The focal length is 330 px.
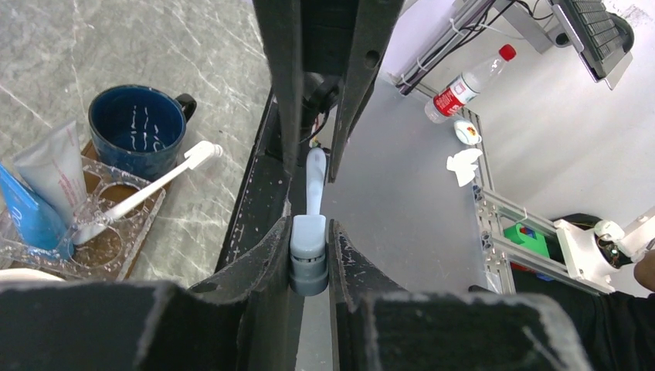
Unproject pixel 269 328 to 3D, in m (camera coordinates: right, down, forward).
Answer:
(-0.013, 0.031, 0.073)

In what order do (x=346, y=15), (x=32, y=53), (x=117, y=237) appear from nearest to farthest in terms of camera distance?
(x=346, y=15)
(x=117, y=237)
(x=32, y=53)

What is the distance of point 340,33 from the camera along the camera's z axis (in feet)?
0.59

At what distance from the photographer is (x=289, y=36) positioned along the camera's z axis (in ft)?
0.54

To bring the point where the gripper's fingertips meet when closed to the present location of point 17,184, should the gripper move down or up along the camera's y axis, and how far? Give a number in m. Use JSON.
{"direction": "up", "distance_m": 0.020}

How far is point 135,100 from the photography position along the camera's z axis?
0.37 m

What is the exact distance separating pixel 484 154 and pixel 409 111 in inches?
10.33

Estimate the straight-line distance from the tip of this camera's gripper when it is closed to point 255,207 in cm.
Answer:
35.1

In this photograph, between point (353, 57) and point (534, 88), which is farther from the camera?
point (534, 88)

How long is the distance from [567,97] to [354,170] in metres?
0.86

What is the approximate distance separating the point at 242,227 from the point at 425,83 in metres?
0.64

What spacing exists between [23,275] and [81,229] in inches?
2.47

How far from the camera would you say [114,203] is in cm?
30.9

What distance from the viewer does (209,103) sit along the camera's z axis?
1.750 ft

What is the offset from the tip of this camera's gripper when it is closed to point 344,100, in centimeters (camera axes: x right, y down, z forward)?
(1.6, -6.6, 3.6)

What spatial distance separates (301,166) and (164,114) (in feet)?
0.77

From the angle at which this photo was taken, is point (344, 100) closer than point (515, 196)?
Yes

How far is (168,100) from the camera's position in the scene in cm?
37.0

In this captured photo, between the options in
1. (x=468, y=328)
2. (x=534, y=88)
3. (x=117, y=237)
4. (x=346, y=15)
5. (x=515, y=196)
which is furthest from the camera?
(x=515, y=196)

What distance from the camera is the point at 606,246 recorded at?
779mm

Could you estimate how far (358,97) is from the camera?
0.603 ft

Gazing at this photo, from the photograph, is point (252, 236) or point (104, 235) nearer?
point (104, 235)

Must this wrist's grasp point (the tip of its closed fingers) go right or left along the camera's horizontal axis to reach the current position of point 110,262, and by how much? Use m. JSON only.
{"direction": "left", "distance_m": 0.177}

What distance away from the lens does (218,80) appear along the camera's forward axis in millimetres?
564

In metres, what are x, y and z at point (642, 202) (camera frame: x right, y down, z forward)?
(1.401, 0.064, 1.465)

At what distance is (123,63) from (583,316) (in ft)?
3.62

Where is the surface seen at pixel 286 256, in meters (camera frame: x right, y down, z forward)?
(-0.013, 0.023, 0.111)
